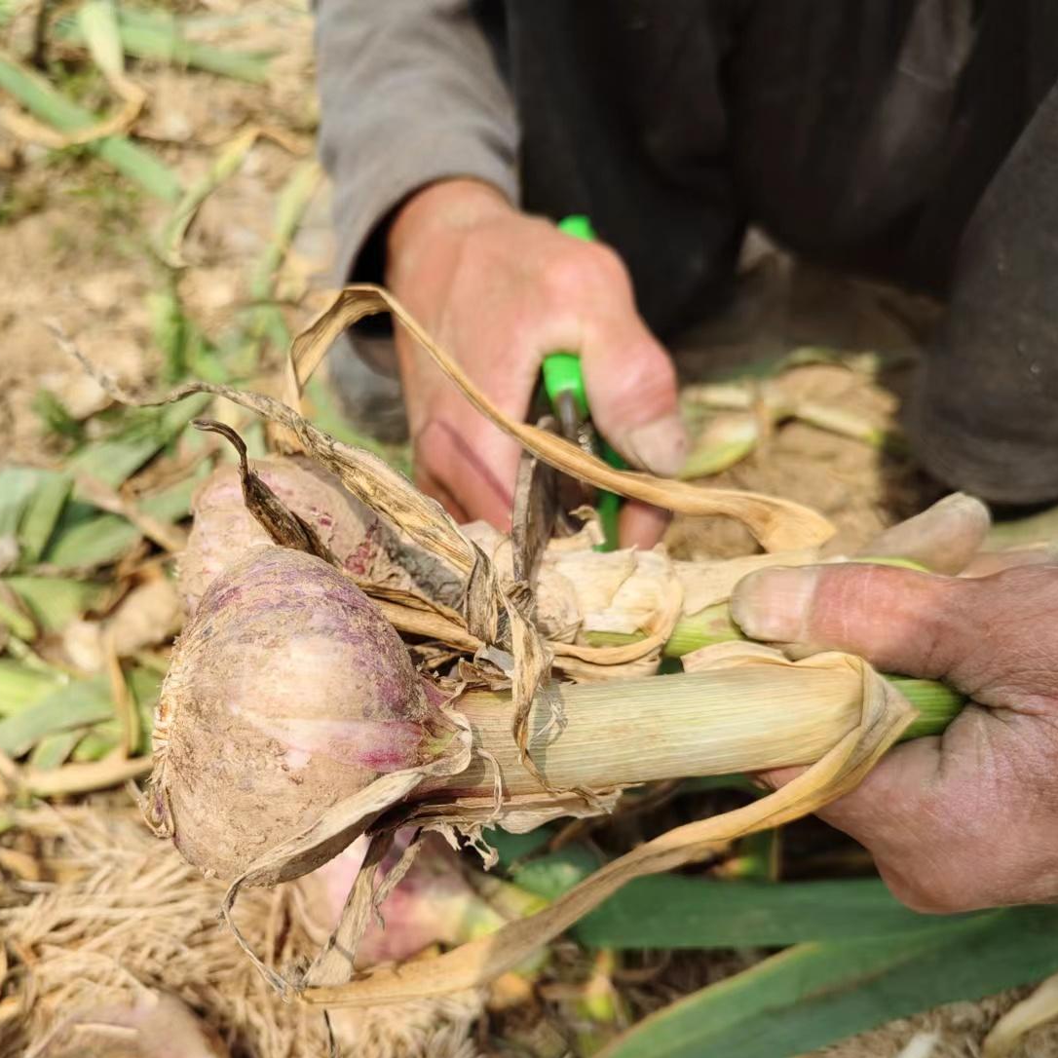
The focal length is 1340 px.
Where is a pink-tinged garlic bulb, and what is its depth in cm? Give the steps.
Position in the image: (282, 712)
Endpoints: (195, 865), (355, 585)
Span in pixels = √((355 - 195)² + (865 - 585)²) = 322 px
Actual span ≈ 6.5 cm
Distance = focal length × actual span / span in pixels = 1340 × 6.5 / 322 = 27.0 cm
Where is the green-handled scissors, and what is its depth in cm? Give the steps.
Position in the image: (581, 413)
Endpoints: (560, 223), (604, 549)
Span in pixels = √((604 - 560)² + (549 - 223)²) = 329 px
Actual span ≈ 9.5 cm
Distance = focal length × actual span / span in pixels = 1340 × 9.5 / 329 = 38.7 cm
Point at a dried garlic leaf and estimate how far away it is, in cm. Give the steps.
Position in the image: (659, 850)
Endpoints: (324, 1004), (898, 696)
Span in pixels = √((898 - 324)² + (1004 - 696)²) = 651 px
Actual span ≈ 15.5 cm
Distance = focal length × actual span / span in pixels = 1340 × 15.5 / 651 = 31.9 cm
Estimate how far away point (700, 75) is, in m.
0.47
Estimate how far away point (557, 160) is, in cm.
49.2
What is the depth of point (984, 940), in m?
0.39
